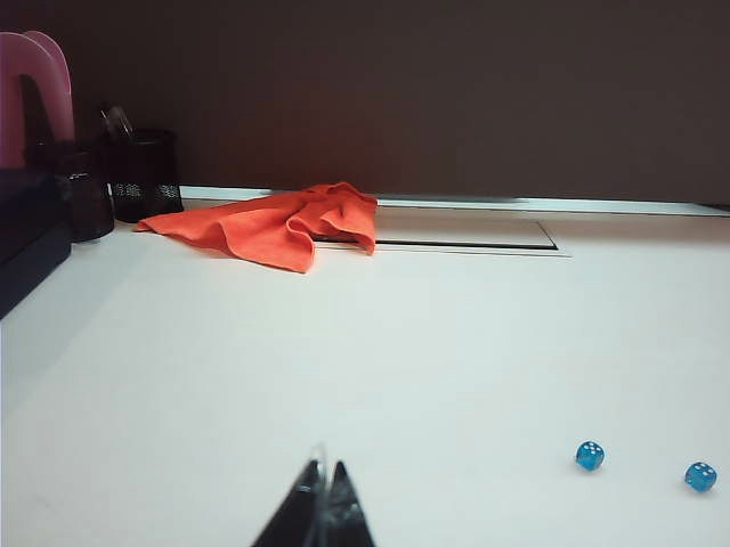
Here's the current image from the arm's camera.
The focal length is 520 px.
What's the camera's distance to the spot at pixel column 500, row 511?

Looks like 283mm.

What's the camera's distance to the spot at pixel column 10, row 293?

Looks like 453mm.

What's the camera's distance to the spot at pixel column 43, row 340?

Looks like 418mm.

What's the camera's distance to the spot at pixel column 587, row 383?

Looks like 386mm.

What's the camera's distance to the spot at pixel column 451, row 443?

Looks like 327mm.

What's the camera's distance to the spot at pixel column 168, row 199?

Looks like 665mm.

